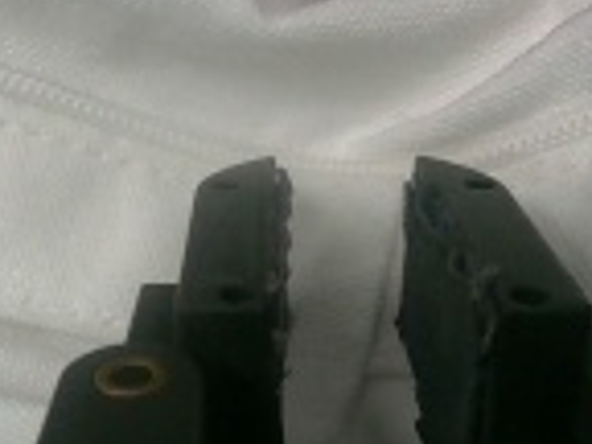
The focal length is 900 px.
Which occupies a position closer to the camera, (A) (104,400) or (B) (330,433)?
(A) (104,400)

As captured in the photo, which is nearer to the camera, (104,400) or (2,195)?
(104,400)

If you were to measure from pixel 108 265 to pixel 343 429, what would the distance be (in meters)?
0.031

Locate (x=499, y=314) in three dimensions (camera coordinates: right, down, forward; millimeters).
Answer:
(15, 7, 69)

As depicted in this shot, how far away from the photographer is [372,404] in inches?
3.83

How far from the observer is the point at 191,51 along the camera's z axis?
94mm

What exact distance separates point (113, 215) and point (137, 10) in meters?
0.023

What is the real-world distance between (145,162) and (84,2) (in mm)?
20

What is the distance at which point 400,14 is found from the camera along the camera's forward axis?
0.108m

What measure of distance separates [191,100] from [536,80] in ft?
0.120

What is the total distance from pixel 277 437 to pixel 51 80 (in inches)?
1.84

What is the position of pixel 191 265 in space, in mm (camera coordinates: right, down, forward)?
(-9, 4, 76)

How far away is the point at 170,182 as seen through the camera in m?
0.097

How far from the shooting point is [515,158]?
0.093 metres

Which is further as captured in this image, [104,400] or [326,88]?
[326,88]

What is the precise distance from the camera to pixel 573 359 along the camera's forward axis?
0.070 metres

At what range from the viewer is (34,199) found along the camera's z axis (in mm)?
102

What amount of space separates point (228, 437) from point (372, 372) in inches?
0.99

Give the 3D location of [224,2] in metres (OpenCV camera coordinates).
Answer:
(-0.008, -0.026, 0.103)

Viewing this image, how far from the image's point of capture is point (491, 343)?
6.9 cm

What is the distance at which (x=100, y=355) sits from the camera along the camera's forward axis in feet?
0.234
